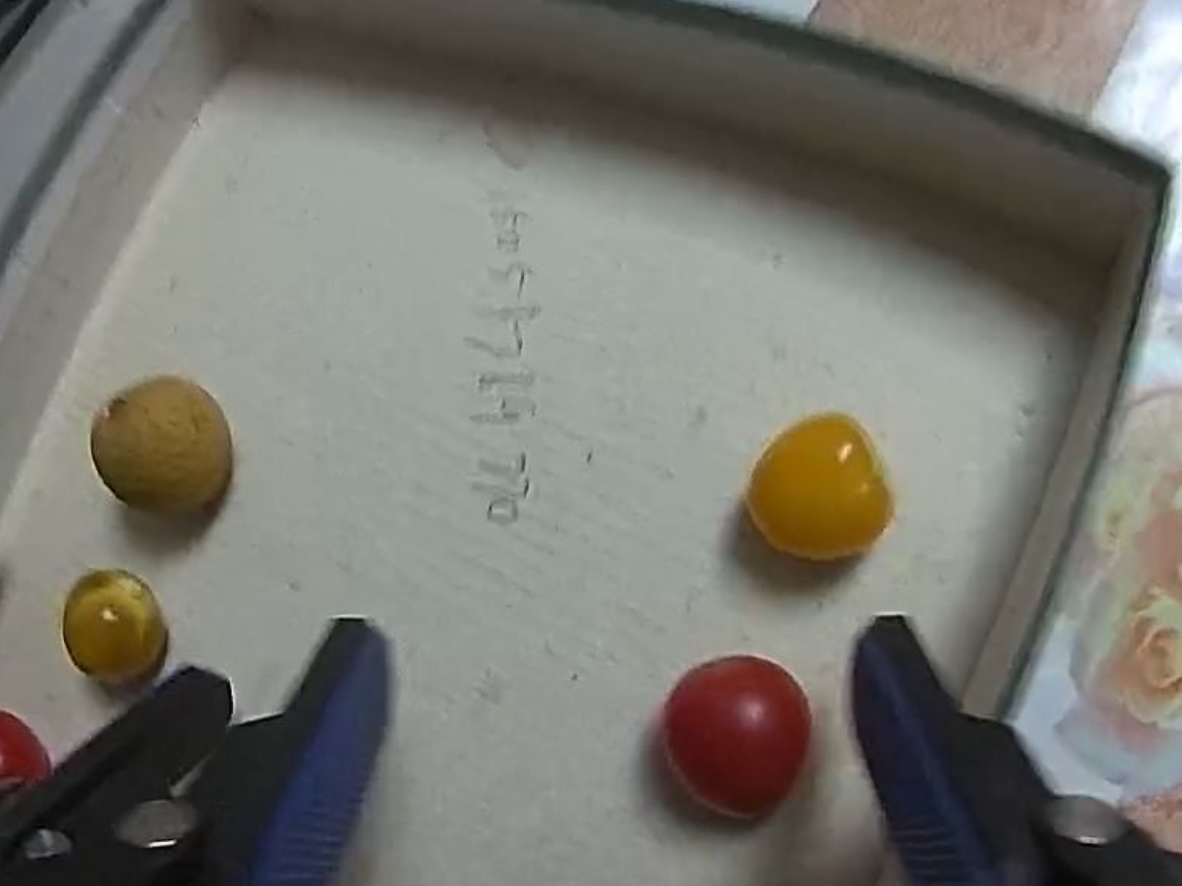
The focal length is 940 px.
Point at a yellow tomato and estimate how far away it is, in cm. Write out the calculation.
Pixel: (821, 500)
Edge pixels: (791, 427), (841, 558)
Size in the image = sqrt((841 - 791)**2 + (558 - 427)**2) = 140 px
Actual size ~ 2.1 cm
Depth = focal length * actual size / size in the image = 940 * 2.1 / 140 = 14.1 cm
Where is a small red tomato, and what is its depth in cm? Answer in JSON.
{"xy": [736, 719], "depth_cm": 12.7}
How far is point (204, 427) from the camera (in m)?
0.161
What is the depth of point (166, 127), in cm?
20.0
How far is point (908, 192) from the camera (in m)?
0.159
